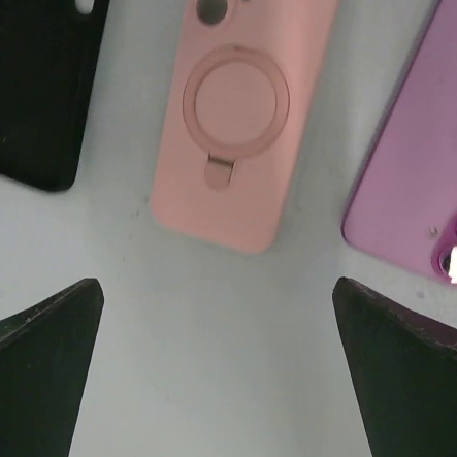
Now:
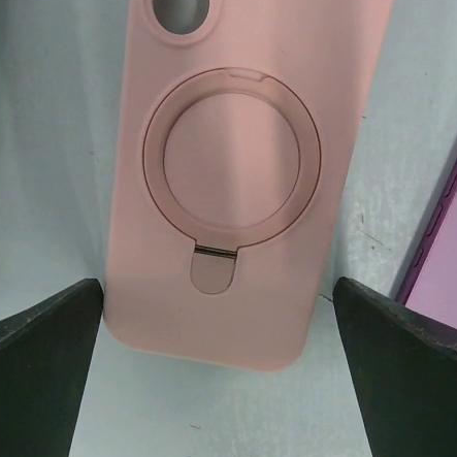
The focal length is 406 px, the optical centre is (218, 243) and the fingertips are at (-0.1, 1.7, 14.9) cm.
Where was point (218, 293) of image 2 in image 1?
[221, 190]
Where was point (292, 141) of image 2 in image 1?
[271, 92]
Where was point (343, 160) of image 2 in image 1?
[303, 104]
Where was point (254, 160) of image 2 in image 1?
[247, 102]
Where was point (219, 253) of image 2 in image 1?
[223, 162]
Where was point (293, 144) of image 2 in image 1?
[272, 94]
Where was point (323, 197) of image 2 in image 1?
[289, 130]
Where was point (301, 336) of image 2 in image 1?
[272, 229]
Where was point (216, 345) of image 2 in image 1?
[216, 231]
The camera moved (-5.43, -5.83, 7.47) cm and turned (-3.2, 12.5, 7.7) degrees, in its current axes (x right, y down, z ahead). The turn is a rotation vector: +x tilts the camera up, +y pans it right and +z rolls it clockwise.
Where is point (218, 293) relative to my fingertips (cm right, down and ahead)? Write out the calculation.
In image 1: (221, 190)
Lens distortion: small
Without the rotation = (221, 190) rotated by (3.2, -12.5, -7.7) degrees = (122, 171)
Parallax in y = 171 - 293 = -122 px
Pixels from centre = 171 - 243 = -72 px
Depth = (focal length · move down - pixels from centre · move ahead) / parallax = (406 · (-5.83) - (-72) · 7.47) / (-122) = (-2366.98 - (-537.84)) / (-122) = -1829.14 / (-122) = 15.0 cm
Right of the camera = (x - centre x) · depth / focal length = (218 - 218) · 15.0 / 406 = 0.0 cm
Down from the camera = (y - centre y) · depth / focal length = (293 - 243) · 15.0 / 406 = 1.8 cm
Offset = (right, down, depth) - fingertips = (0.0, 1.8, 15.0) - (-0.1, 1.7, 14.9) = (0.1, 0.1, 0.1) cm
Between the fingers? yes
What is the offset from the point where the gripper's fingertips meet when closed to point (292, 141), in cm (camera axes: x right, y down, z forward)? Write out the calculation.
In image 1: (271, 92)
Lens distortion: small
Without the rotation = (271, 92) rotated by (3.2, -12.5, -7.7) degrees = (160, 66)
Parallax in x = 160 - 292 = -132 px
Pixels from centre = 160 - 218 = -58 px
Depth = (focal length · move right - pixels from centre · move ahead) / parallax = (406 · (-5.43) - (-58) · 7.47) / (-132) = (-2204.58 - (-433.26)) / (-132) = -1771.32 / (-132) = 13.4 cm
Right of the camera = (x - centre x) · depth / focal length = (292 - 218) · 13.4 / 406 = 2.4 cm
Down from the camera = (y - centre y) · depth / focal length = (141 - 243) · 13.4 / 406 = -3.4 cm
Offset = (right, down, depth) - fingertips = (2.4, -3.4, 13.4) - (-0.1, 1.7, 14.9) = (2.5, -5.1, -1.5) cm
Between the fingers? no
